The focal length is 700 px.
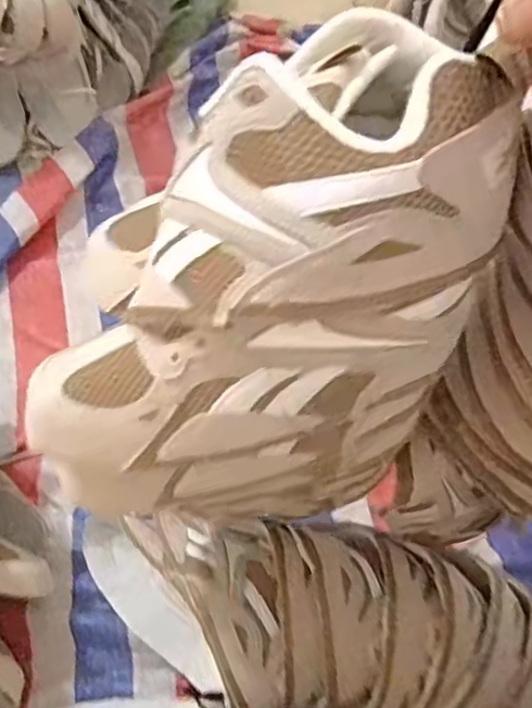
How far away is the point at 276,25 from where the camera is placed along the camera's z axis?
131.6 cm

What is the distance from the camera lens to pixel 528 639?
0.597m

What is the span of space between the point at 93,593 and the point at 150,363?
48.5 centimetres

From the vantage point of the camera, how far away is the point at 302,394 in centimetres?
34.4

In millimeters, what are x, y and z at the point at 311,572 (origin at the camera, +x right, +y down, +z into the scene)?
(38, 192, 595)

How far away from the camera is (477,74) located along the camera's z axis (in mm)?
286

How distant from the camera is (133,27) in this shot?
119.0 centimetres

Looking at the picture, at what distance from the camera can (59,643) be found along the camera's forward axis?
699 mm

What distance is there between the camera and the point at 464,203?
0.999 feet

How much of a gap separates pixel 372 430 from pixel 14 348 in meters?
0.684

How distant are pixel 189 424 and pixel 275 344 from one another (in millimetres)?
61

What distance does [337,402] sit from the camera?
351mm

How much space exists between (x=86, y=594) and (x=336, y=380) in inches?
20.21

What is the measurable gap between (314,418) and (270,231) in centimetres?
10.6

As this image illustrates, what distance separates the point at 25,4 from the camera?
0.952 m

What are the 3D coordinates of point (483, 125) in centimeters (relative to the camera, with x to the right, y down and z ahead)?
(8.3, -8.6, 29.2)

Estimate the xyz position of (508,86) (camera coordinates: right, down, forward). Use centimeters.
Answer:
(9.0, -9.9, 28.9)

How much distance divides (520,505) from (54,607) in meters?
0.491
